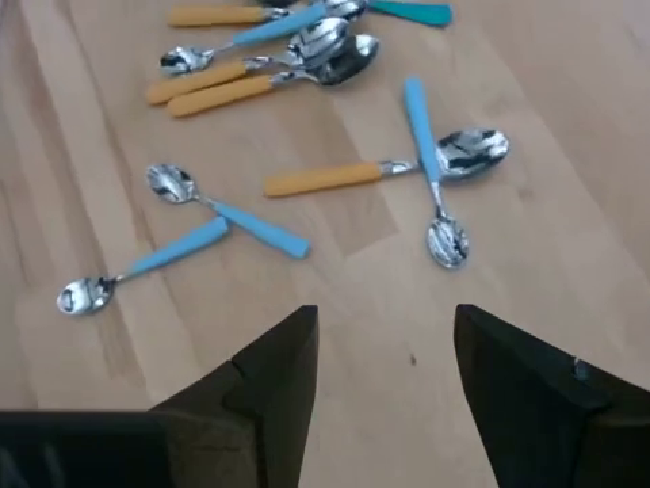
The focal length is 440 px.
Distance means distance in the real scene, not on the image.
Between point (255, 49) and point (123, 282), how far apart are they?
0.767 feet

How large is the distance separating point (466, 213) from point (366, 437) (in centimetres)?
18.1

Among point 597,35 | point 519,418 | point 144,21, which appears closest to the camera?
point 519,418

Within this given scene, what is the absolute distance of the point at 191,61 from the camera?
394 mm

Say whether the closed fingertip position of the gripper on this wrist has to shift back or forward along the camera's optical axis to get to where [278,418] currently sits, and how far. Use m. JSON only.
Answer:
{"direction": "back", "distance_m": 0.042}

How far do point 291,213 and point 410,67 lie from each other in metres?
0.16

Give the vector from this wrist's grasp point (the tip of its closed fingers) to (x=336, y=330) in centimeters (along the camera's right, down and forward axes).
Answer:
(-0.6, 4.6, 22.2)

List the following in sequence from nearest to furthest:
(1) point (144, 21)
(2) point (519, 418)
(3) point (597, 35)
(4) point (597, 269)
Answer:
(2) point (519, 418) < (4) point (597, 269) < (3) point (597, 35) < (1) point (144, 21)

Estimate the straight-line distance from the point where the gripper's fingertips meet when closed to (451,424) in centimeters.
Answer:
23.4

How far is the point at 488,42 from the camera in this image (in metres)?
0.36

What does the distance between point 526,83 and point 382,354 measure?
24.3 cm

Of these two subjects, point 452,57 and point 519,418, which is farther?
point 452,57

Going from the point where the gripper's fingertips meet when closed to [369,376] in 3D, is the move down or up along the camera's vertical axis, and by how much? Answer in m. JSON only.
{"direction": "down", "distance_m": 0.078}

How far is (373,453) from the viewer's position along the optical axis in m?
0.31

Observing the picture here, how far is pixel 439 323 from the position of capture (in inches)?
12.50

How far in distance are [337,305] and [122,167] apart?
0.754ft

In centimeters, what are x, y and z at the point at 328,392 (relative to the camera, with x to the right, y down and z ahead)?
(0.3, 11.0, 32.2)

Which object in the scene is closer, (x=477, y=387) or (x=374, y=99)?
(x=477, y=387)

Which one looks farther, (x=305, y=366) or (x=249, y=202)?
(x=249, y=202)

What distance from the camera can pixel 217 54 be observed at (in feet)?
1.31

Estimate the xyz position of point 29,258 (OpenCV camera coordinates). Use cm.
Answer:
(-26.1, 1.3, 39.3)

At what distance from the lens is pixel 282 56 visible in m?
0.38

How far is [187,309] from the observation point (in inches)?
13.99

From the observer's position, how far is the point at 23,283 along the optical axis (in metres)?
0.39

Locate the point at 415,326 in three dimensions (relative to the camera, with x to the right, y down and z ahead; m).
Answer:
(0.067, 0.061, 0.320)

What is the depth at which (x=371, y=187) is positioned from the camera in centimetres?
34.8

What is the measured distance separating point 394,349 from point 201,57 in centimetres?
30.4
